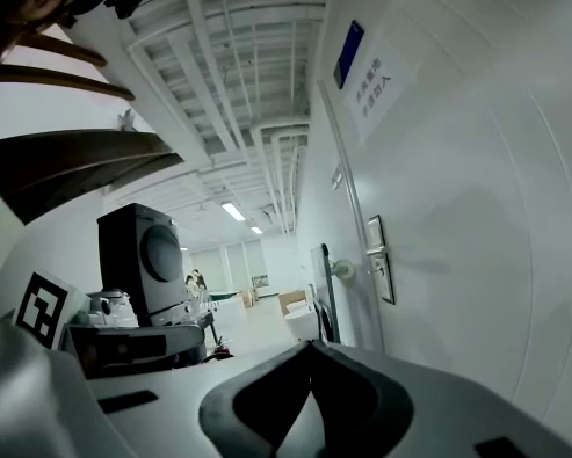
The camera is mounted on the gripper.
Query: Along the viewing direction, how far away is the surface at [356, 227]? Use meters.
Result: 0.770 meters
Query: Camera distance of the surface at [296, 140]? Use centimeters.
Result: 169.7 centimeters
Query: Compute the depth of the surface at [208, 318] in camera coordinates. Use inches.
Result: 82.1 inches
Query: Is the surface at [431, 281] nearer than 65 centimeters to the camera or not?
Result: yes
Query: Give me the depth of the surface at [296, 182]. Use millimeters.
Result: 2923 millimeters
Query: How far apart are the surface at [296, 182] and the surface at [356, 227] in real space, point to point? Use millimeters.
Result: 2291 millimeters
